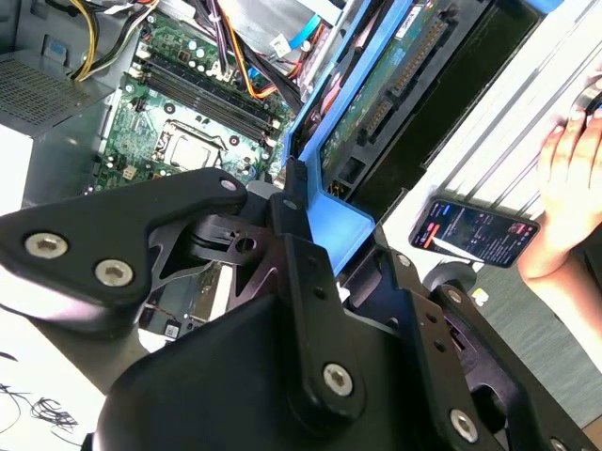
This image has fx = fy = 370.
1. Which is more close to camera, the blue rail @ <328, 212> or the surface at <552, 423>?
the surface at <552, 423>
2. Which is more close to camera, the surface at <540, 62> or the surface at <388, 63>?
the surface at <388, 63>
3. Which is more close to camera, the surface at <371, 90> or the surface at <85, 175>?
the surface at <371, 90>
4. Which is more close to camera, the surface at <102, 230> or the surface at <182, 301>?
the surface at <102, 230>
